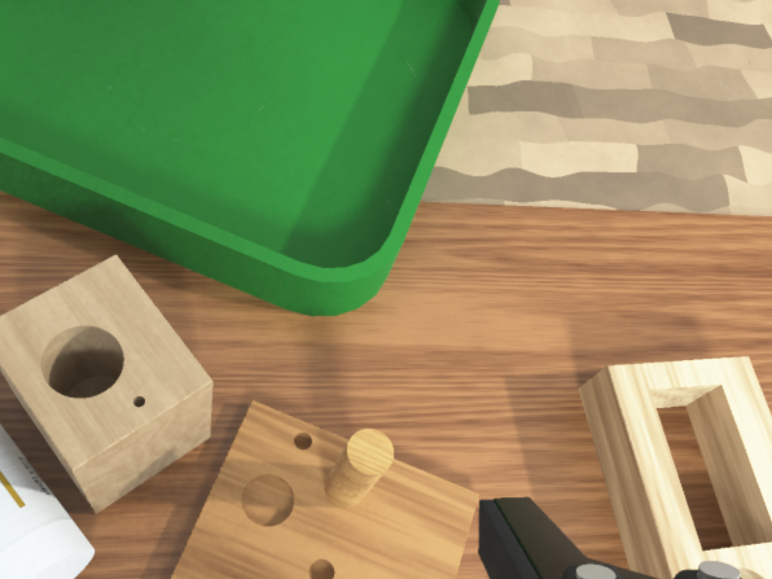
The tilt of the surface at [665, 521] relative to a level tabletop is 0 degrees.
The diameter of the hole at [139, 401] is 0.2 in.
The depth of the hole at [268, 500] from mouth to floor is 0.2 in.
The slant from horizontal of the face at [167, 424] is 90 degrees.
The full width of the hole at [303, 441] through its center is 0.3 in.
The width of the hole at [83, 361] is 1.2 in.
